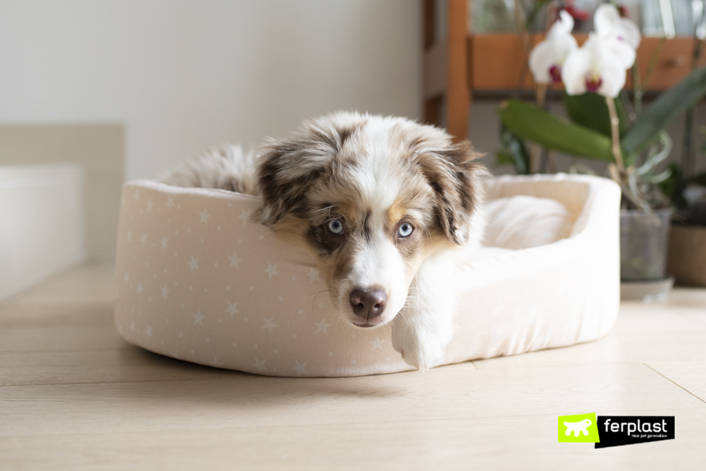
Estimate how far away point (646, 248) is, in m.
2.875
